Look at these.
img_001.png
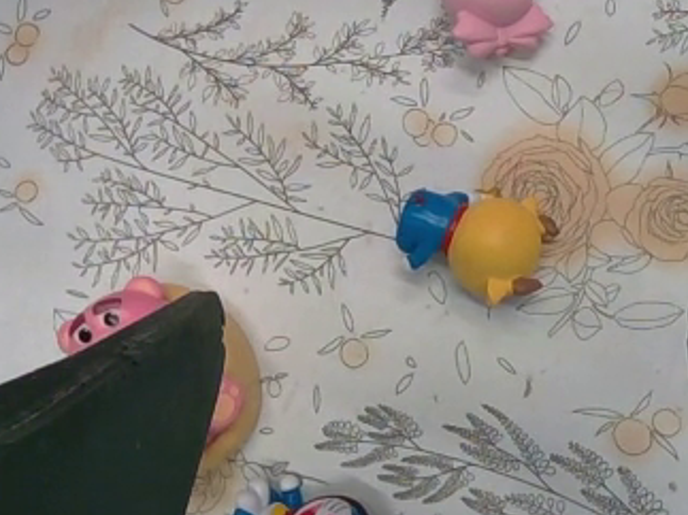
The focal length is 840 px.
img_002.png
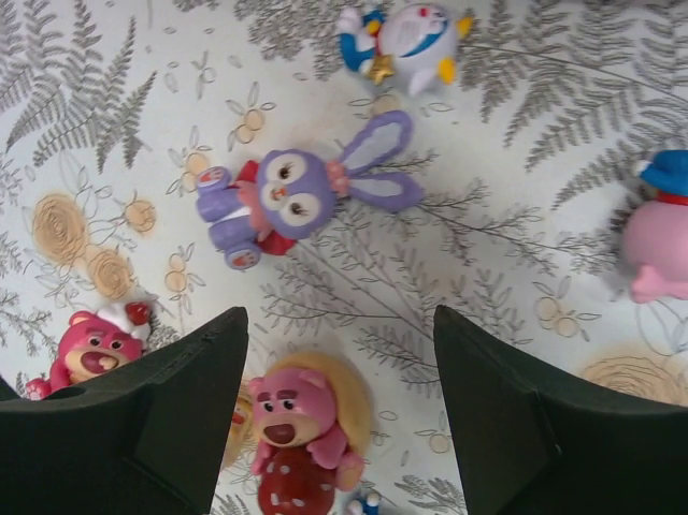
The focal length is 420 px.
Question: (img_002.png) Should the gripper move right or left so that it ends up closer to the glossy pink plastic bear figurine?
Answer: Right.

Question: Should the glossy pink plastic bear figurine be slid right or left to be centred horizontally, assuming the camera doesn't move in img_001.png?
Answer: Right.

